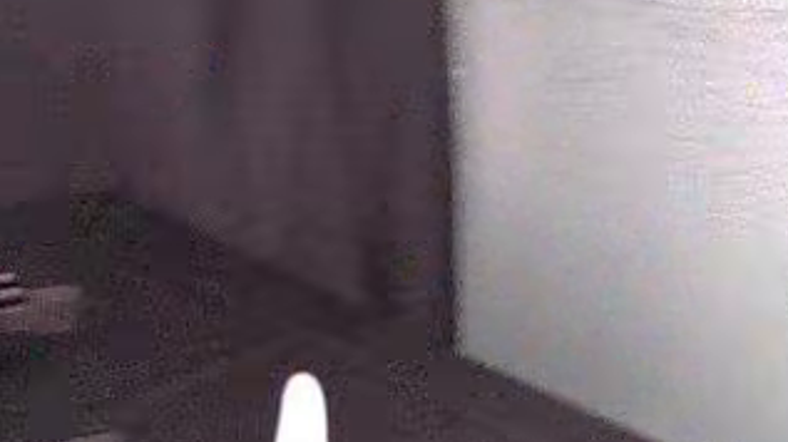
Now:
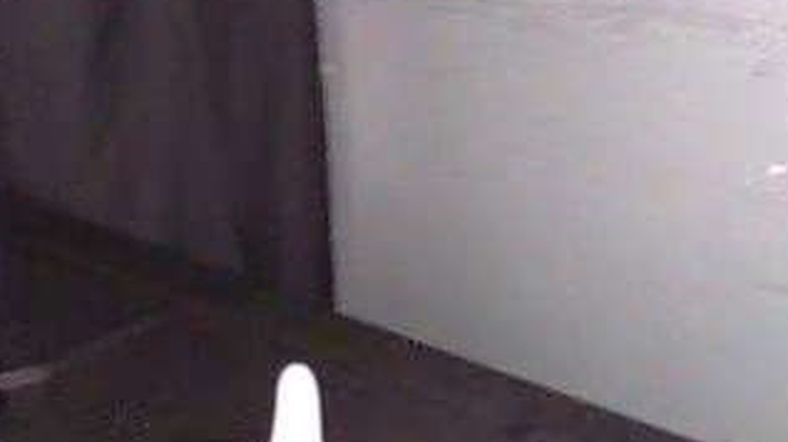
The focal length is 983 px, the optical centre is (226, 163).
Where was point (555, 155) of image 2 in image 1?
[713, 175]
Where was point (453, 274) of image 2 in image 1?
[591, 298]
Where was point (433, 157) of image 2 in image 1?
[572, 171]
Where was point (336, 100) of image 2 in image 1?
[467, 105]
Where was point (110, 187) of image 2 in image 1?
[223, 191]
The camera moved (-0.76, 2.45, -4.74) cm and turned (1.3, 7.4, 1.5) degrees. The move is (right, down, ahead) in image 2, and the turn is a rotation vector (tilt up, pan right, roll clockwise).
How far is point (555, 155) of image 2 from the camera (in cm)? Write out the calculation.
Same point in image 1: (713, 175)
Lens distortion: small
Without the rotation = (713, 175) rotated by (-1.3, -7.4, -1.5) degrees = (564, 186)
Shift in y = 186 - 155 = 31 px
Pixels from centre = 186 - 163 = 23 px
Depth = (focal length × move down - pixels from centre × move ahead) / shift = (983 × 2.45 - 23 × (-4.74)) / 31 = (2408.35 - (-109.02)) / 31 = 2517.37 / 31 = 81.2 cm
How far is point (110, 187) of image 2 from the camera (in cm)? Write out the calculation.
Same point in image 1: (223, 191)
Lens distortion: small
Without the rotation = (223, 191) rotated by (-1.3, -7.4, -1.5) degrees = (96, 215)
Shift in y = 215 - 187 = 28 px
Pixels from centre = 215 - 163 = 52 px
Depth = (focal length × move down - pixels from centre × move ahead) / shift = (983 × 2.45 - 52 × (-4.74)) / 28 = (2408.35 - (-246.48)) / 28 = 2654.83 / 28 = 94.8 cm
